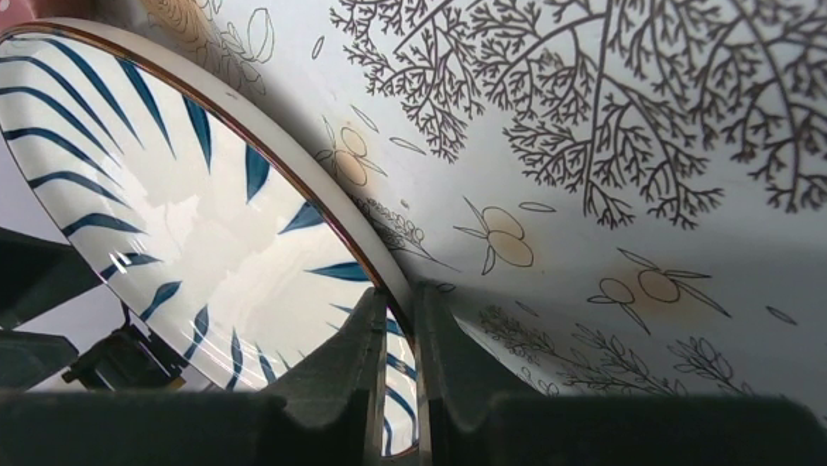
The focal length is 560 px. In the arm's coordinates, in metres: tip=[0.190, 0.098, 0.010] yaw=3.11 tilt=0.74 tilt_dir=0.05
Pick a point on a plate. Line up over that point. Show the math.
Plate: at (215, 226)
Going straight down, the gripper lands at: (418, 281)
Gap right in the picture ~ -0.082 m
Gap up in the picture ~ -0.031 m (as if seen from straight overhead; perspective puts the point's pixel above the landing spot)
Picture right, in the arm's axes = (cos(yaw), sin(yaw)) = (cos(3.11), sin(3.11)) = (-1.000, 0.032)
Picture up, in the arm's axes = (-sin(yaw), cos(yaw)) = (-0.032, -1.000)
Move = gap right * picture right + gap up * picture up = -0.082 * (-1.000, 0.032) + (-0.031) * (-0.032, -1.000) = (0.083, 0.028) m
Goal = tip + move = (0.190, 0.098) + (0.083, 0.028) = (0.273, 0.126) m
Length of the move = sqrt(0.083**2 + 0.028**2) = 0.088 m
Lined up to begin with (within 0.02 m)? 0.088 >= 0.02, so no
